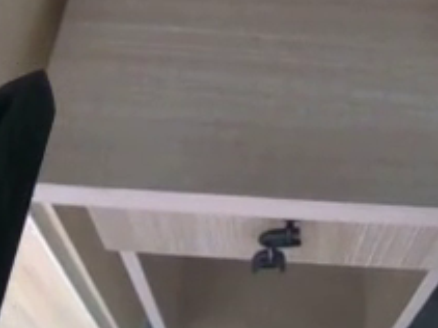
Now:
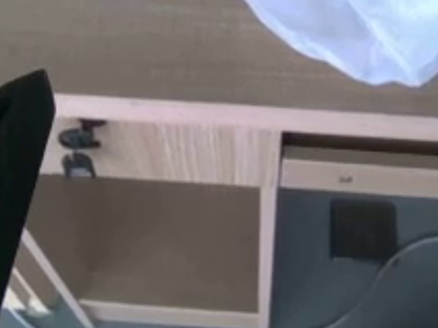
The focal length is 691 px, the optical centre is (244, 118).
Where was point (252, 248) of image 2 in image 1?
[352, 294]
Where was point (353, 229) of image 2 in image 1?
out of view
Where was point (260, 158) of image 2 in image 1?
out of view
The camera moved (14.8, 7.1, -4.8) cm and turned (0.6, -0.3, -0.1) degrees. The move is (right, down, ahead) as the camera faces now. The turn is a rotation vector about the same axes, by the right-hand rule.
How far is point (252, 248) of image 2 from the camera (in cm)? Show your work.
Same point in image 1: (352, 294)
Lens distortion: small
Corrected for the turn = (352, 294) rotated by (-0.6, 0.3, 0.1) degrees = (356, 302)
Parallax in x = 356 - 252 = 104 px
Pixels from centre = 356 - 244 = 112 px
Depth = (focal length * move right - pixels from centre * move ahead) / parallax = (691 * 14.8 - 112 * (-4.8)) / 104 = (10226.8 - (-537.6)) / 104 = 10764.4 / 104 = 103.5 cm
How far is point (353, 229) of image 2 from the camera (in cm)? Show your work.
Same point in image 1: out of view, so can't triangulate
Depth by eye ~ 118.0 cm
